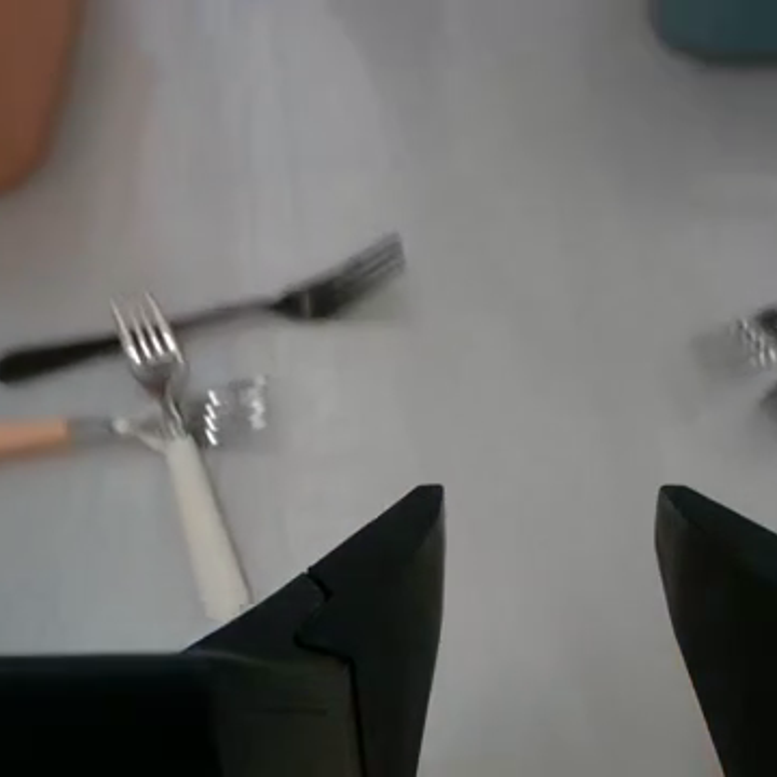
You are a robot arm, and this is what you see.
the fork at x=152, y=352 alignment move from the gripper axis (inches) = 7.0 to the left, 1.7 down
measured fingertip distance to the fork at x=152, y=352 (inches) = 11.7
